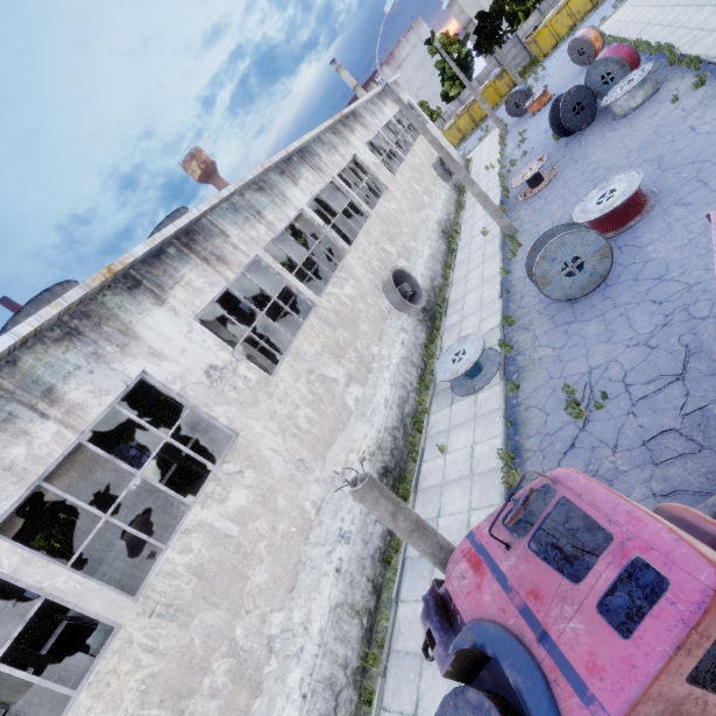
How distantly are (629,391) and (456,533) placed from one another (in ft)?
16.6

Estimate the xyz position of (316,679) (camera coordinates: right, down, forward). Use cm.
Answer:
(-89, 681, 786)

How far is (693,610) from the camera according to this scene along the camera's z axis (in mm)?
2855

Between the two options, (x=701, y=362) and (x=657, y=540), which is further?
(x=701, y=362)

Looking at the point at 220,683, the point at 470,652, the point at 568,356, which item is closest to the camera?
the point at 470,652

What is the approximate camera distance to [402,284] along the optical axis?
55.1ft

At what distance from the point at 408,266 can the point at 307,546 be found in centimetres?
1416

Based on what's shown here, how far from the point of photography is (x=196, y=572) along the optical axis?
735 cm

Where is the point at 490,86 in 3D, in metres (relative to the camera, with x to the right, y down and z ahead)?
(15.37, -31.42, 43.43)

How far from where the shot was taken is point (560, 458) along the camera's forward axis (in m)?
8.29

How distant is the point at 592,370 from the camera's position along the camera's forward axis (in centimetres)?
917

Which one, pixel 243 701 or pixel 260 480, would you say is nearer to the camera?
pixel 243 701

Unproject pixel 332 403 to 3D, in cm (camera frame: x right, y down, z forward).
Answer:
(-80, 142, 1162)

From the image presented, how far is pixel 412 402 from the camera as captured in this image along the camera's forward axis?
46.7 feet

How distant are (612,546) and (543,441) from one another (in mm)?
5789

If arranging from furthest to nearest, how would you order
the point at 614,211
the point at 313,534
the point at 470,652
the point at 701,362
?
the point at 614,211 → the point at 313,534 → the point at 701,362 → the point at 470,652

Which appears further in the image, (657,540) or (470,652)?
(470,652)

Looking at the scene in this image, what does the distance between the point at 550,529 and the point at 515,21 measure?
59.9 meters

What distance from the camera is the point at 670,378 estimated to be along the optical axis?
296 inches

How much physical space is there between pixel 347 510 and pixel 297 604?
101 inches

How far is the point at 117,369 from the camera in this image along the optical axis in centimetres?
808

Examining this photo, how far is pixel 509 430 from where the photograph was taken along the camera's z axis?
9992mm

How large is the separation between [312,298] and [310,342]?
1.93m
